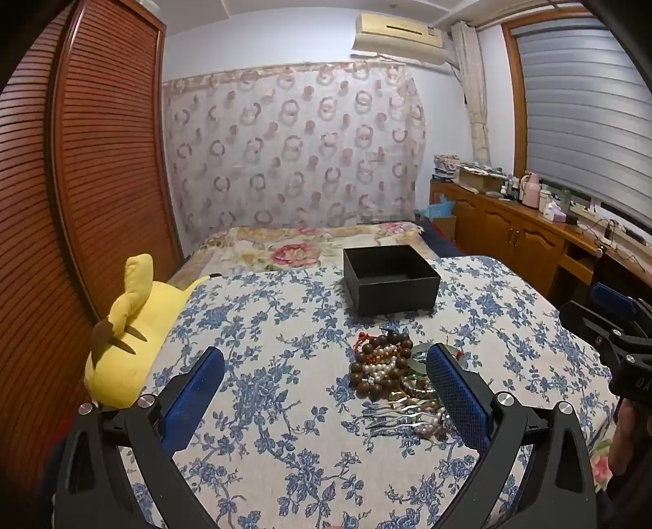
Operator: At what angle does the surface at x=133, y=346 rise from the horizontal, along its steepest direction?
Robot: 36°
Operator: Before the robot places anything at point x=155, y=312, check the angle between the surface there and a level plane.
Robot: 36°
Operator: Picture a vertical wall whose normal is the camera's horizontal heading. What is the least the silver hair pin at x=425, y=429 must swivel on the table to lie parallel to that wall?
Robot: 11°
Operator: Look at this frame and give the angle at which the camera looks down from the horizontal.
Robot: 27°
